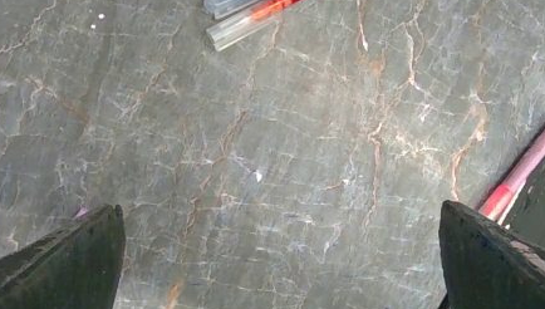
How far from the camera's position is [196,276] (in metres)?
0.333

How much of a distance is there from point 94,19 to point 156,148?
82 millimetres

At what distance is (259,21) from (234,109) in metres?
0.055

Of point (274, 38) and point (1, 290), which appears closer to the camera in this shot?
point (1, 290)

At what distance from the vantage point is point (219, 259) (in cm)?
33.6

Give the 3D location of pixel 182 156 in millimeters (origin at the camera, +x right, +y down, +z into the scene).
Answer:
(-54, 1, 327)

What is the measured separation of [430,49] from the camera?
366 mm

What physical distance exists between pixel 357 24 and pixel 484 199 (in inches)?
6.05

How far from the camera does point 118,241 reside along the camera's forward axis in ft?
0.481

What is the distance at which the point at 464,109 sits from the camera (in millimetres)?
375

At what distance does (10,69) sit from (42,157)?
51mm

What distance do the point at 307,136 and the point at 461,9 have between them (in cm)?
14.2

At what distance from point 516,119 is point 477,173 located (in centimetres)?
5.0

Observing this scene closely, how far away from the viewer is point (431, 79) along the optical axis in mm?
367

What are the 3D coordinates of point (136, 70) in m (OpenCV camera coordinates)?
(-0.079, -0.049, 0.318)

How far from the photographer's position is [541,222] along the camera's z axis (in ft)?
1.300

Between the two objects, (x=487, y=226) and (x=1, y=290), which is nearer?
(x=1, y=290)

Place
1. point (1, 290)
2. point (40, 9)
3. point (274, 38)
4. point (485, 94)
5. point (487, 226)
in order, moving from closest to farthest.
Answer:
point (1, 290) → point (487, 226) → point (40, 9) → point (274, 38) → point (485, 94)

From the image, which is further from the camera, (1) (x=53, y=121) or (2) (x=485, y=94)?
(2) (x=485, y=94)

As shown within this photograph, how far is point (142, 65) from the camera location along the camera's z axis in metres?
0.318

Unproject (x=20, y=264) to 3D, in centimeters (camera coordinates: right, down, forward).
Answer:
(-4.6, 2.0, 10.1)

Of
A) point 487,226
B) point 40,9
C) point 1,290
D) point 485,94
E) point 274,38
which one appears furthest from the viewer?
point 485,94

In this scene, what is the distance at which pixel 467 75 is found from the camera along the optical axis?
0.374m
